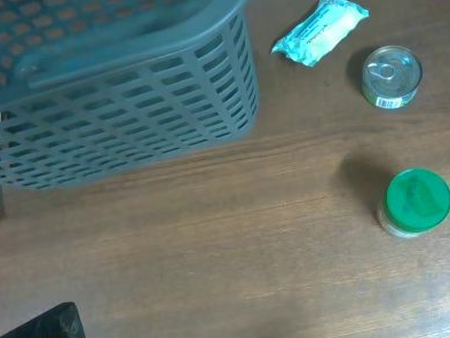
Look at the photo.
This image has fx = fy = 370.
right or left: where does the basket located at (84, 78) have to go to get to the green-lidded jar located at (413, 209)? Right
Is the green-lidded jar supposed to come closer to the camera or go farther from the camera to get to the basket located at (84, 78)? Closer
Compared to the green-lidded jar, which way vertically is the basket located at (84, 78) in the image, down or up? Up
